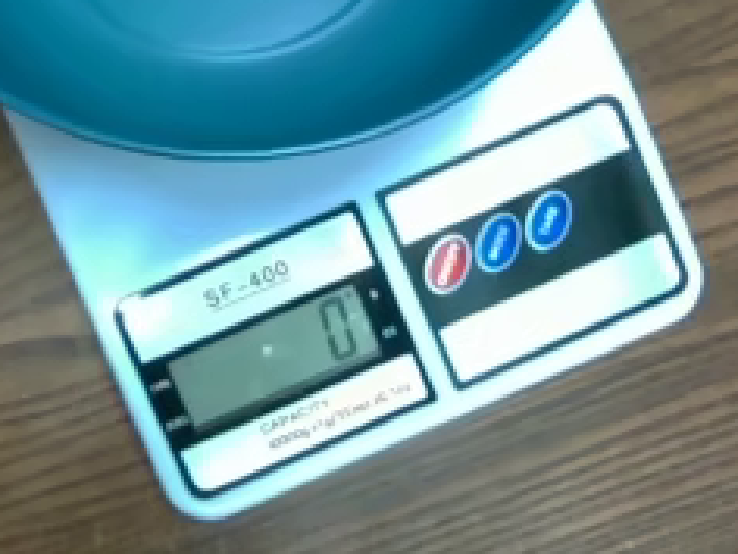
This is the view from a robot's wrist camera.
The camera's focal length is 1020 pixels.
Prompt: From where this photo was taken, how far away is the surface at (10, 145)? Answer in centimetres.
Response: 27.1 cm

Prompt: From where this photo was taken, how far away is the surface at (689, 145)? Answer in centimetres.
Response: 29.7 cm

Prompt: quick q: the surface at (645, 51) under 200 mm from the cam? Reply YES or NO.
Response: NO

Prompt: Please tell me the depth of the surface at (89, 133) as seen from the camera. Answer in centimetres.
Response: 17.4 cm

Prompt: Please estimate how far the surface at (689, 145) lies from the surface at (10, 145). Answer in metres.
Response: 0.188 m

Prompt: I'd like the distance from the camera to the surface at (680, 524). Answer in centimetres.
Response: 28.8 cm

